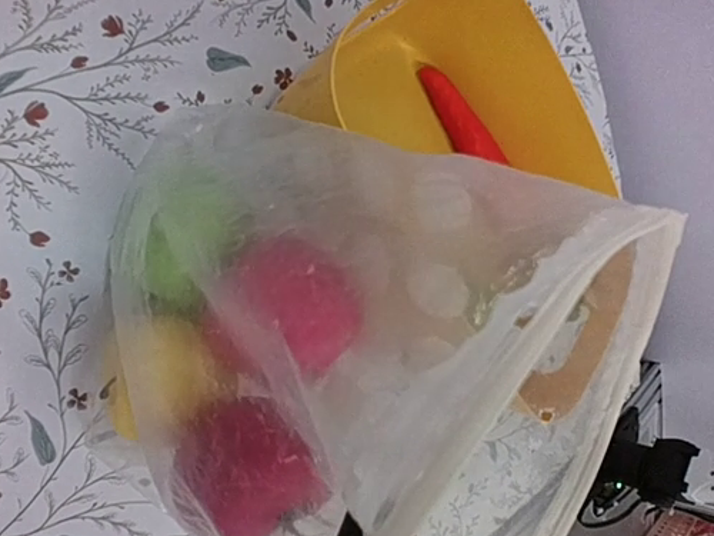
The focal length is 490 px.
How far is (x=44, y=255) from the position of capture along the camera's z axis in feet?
0.796

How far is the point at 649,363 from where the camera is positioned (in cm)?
71.2

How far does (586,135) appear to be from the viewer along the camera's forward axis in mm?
356

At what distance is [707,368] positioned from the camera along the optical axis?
24.94 inches

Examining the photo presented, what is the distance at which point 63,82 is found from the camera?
0.244 m

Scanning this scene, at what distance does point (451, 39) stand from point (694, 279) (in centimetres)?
54.7

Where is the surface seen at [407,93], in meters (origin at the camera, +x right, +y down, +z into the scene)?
(0.041, -0.145, 0.386)

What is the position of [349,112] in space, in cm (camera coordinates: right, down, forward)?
(-0.6, -11.7, 35.5)

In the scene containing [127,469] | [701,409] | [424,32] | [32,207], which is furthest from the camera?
[701,409]

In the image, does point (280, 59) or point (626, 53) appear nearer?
point (280, 59)

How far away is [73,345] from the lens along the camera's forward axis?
25.1 centimetres

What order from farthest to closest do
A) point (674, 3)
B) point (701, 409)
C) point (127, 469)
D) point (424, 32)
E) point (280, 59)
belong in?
point (701, 409)
point (674, 3)
point (424, 32)
point (280, 59)
point (127, 469)

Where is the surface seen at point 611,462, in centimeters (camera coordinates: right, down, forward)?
(34.8, 26.7, 56.9)

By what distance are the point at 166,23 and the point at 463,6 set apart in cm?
21.3

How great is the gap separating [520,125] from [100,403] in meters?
0.381

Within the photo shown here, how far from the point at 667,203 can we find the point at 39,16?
77.0 centimetres

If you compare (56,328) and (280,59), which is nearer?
(56,328)

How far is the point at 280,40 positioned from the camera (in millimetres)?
327

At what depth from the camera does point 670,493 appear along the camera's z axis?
46.4cm

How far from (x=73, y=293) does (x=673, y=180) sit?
73.5 cm

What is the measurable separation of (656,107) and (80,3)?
70.1 cm

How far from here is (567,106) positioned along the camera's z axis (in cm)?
34.9

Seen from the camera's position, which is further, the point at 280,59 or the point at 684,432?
the point at 684,432
